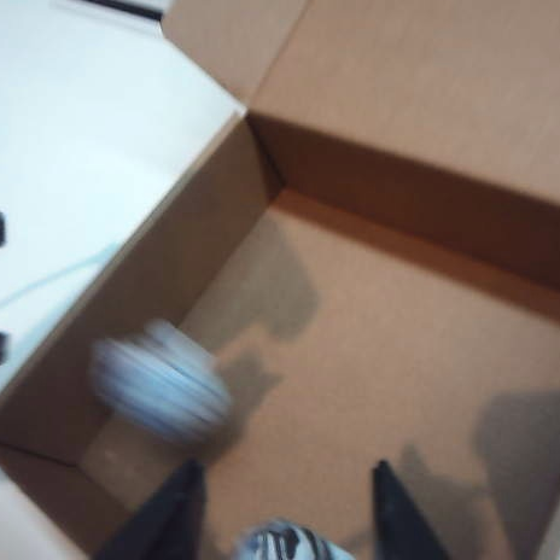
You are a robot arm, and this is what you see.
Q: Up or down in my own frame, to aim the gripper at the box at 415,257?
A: down
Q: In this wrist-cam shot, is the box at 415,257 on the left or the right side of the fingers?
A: right
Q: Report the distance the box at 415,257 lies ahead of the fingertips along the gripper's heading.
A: 0.181 meters
